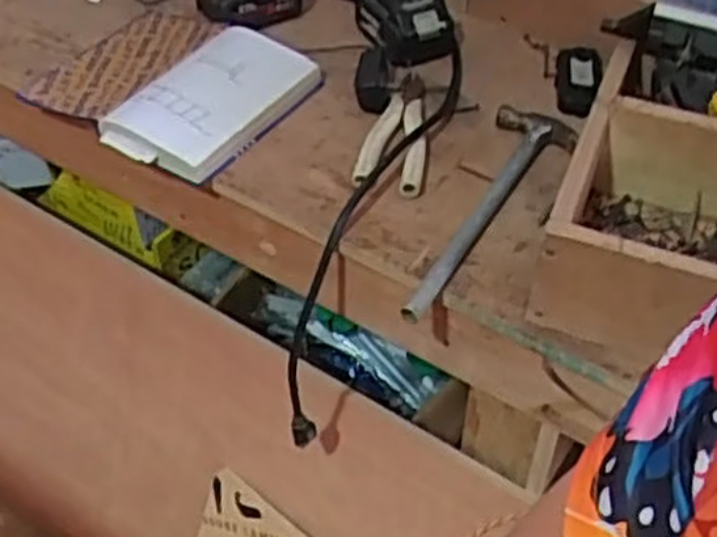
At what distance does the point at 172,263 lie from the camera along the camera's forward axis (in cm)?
156.6

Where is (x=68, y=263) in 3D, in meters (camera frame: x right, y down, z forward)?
(-0.406, -0.006, 1.354)

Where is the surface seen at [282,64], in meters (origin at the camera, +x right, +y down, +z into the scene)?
(-0.086, -0.231, 1.082)

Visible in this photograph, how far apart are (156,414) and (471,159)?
638 millimetres

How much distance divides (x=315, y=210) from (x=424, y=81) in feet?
0.783

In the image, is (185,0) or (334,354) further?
(334,354)

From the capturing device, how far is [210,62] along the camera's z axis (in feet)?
3.463

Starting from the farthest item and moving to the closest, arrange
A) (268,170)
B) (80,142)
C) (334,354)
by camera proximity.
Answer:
1. (334,354)
2. (80,142)
3. (268,170)

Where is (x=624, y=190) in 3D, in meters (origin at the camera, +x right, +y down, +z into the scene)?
(0.258, -0.076, 0.913)

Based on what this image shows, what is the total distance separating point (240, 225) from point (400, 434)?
32.1 centimetres

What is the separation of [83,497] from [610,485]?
128.9cm

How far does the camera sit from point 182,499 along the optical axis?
4.590 ft

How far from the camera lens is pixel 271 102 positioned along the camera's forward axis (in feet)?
3.361

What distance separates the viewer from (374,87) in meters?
1.031

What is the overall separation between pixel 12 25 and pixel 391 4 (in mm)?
464

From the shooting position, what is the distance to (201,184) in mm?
985

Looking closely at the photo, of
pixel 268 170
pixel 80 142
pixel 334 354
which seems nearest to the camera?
pixel 268 170

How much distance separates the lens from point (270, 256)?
40.38 inches

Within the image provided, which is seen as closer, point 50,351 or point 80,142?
point 80,142

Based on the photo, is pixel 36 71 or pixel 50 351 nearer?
pixel 36 71

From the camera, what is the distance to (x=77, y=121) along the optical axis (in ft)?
3.443

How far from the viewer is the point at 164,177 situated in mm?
1014

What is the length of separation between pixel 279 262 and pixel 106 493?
64.5 centimetres
